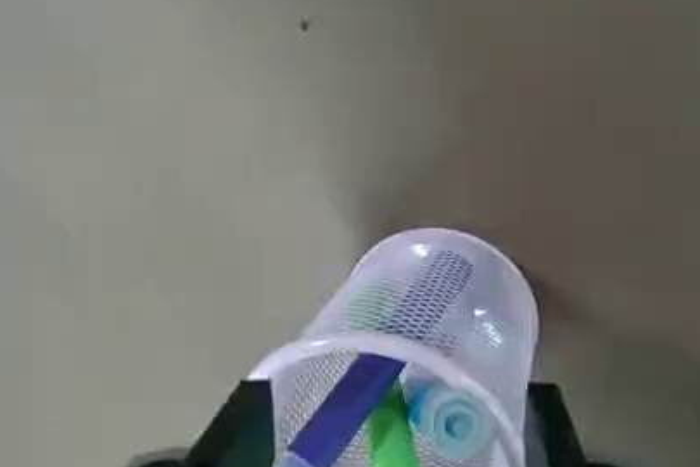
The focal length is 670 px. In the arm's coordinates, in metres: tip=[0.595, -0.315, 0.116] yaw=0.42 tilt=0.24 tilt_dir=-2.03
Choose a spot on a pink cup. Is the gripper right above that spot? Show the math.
Pink cup: at (490, 307)
Where the gripper would land: (432, 338)
Offset right in the picture ≈ 0.012 m
Offset up in the picture ≈ -0.005 m (as if seen from straight overhead; perspective puts the point's pixel above the landing spot)
Picture right, in the arm's axes = (cos(yaw), sin(yaw)) = (cos(0.42), sin(0.42)) = (0.913, 0.408)
Picture up, in the arm's axes = (-sin(yaw), cos(yaw)) = (-0.408, 0.913)
Move = offset right × picture right + offset up × picture up = 0.012 × (0.913, 0.408) + (-0.005) × (-0.408, 0.913) = (0.013, 0.000) m
Goal = tip + move = (0.595, -0.315) + (0.013, 0.000) = (0.608, -0.315) m
Distance to move = √(0.013² + 0.000²) = 0.013 m
Lined up (within 0.02 m)? 0.013 < 0.02, so yes
